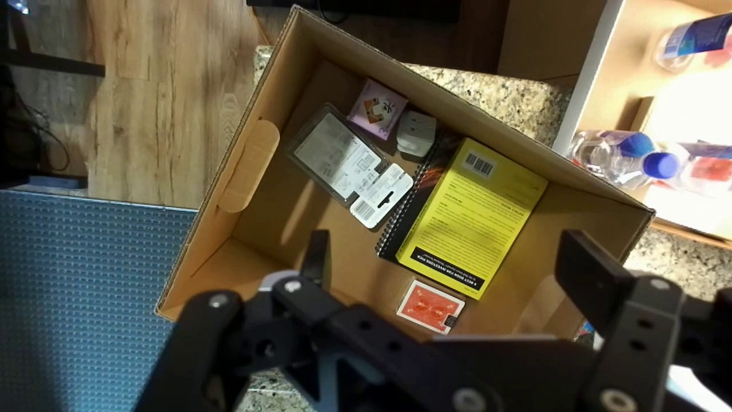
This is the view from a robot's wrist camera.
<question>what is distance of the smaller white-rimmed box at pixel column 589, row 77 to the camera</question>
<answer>Approximately 23.7in.</answer>
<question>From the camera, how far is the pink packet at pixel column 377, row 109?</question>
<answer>Approximately 22.0in.</answer>
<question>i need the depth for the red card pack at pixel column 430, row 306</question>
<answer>Approximately 26.5in.</answer>
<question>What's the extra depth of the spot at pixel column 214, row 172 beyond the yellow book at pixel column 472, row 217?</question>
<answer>Approximately 35.4in.</answer>
